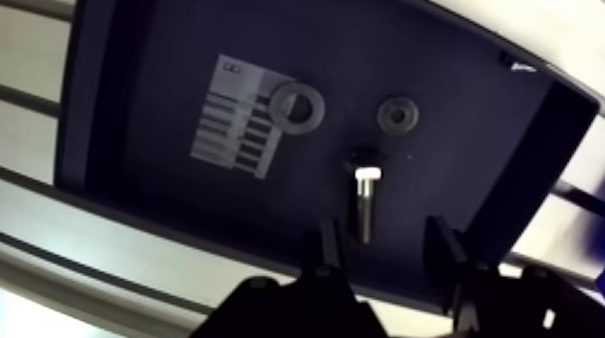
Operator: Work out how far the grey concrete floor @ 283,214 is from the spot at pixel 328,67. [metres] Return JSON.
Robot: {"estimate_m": null}
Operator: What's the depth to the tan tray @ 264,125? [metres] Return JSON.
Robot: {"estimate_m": null}
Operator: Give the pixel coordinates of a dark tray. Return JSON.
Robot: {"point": [143, 90]}
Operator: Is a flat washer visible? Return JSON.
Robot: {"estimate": true}
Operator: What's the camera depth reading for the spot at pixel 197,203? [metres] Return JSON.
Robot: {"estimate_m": 0.219}
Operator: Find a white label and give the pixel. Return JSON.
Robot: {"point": [236, 129]}
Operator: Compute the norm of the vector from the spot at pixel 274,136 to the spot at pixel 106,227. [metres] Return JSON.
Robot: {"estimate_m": 0.112}
